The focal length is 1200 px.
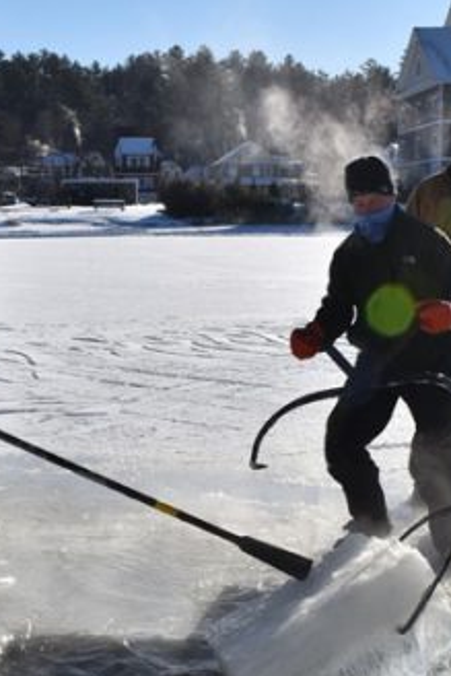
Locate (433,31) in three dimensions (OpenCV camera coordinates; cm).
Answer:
(1066, -1547, 6318)

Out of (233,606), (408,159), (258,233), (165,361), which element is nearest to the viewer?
(233,606)

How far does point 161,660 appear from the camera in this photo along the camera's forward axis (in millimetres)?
4336

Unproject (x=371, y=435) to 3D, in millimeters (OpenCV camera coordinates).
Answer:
(631, 422, 5127)

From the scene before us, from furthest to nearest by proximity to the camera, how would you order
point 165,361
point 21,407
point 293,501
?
point 165,361, point 21,407, point 293,501

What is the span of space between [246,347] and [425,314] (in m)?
8.13

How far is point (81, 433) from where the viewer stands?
8.25 metres

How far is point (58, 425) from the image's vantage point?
8.53 m

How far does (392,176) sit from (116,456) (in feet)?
10.4

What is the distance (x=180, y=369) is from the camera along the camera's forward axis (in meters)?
11.2

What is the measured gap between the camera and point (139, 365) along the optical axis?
37.6ft

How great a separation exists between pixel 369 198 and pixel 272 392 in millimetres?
5017

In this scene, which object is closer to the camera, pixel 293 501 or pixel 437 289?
pixel 437 289

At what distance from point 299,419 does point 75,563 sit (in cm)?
363

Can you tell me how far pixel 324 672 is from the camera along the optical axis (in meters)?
3.26

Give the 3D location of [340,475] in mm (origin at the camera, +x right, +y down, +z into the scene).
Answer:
(502, 596, 5164)

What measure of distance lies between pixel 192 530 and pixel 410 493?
52.5 inches

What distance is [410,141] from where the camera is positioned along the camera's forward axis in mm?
67387

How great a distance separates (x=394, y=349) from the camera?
507cm

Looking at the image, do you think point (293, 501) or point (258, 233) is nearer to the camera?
point (293, 501)

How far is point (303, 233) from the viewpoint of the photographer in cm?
4449

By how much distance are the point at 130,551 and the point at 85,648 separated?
120cm

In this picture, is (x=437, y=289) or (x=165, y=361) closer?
(x=437, y=289)
